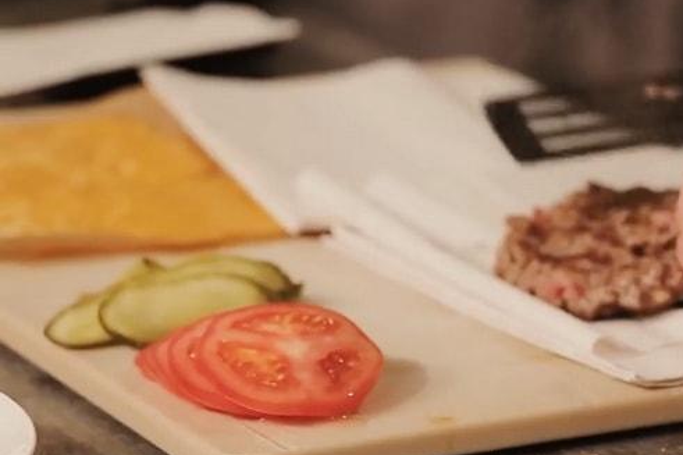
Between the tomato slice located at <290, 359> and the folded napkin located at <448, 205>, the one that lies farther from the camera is the folded napkin.
